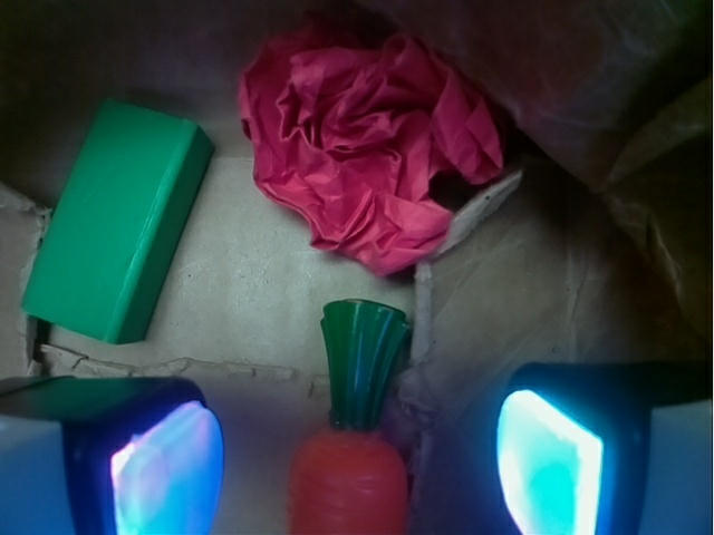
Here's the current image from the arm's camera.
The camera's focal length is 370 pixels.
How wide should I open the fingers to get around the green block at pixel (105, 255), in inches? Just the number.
1.2

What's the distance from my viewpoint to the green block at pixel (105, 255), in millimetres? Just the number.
89

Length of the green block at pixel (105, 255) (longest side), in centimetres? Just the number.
5.9

